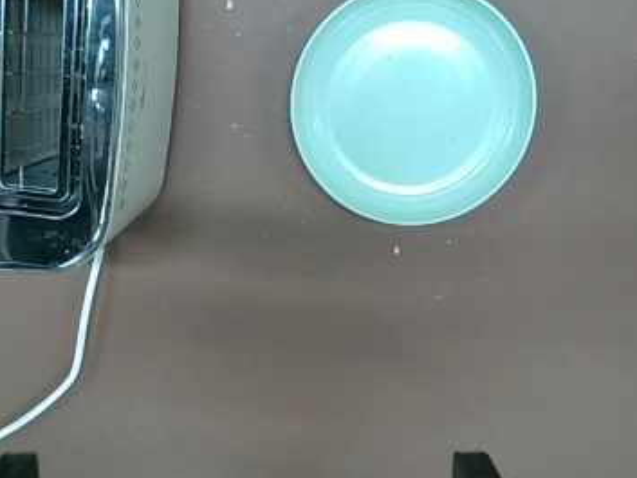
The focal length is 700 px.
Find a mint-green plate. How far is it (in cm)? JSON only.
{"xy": [414, 91], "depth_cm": 58.1}
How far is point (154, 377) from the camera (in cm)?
65.0
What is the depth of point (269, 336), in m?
0.638
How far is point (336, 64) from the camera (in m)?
0.575
